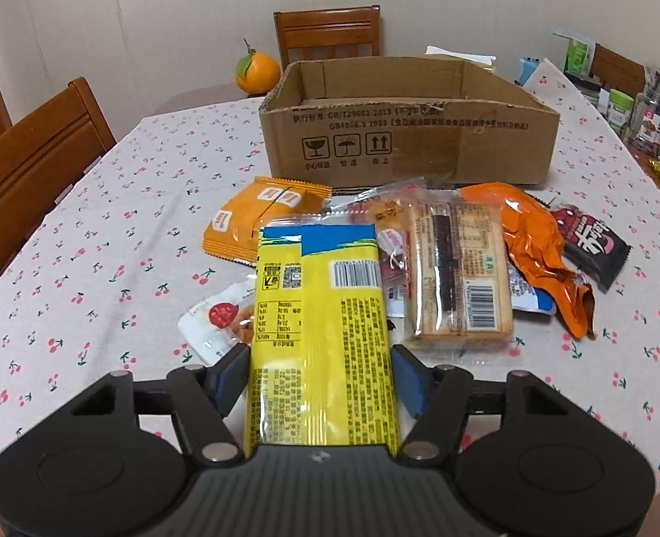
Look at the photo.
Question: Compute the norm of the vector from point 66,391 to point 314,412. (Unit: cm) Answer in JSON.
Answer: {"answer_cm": 16.4}

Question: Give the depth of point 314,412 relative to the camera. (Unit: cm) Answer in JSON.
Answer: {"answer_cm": 12.5}

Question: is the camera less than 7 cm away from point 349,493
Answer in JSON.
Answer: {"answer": true}

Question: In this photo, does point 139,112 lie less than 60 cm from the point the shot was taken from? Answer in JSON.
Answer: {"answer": false}

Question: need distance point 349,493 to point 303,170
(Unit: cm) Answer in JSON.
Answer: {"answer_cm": 24.6}

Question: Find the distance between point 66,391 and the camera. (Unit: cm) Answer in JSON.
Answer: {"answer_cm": 15.8}

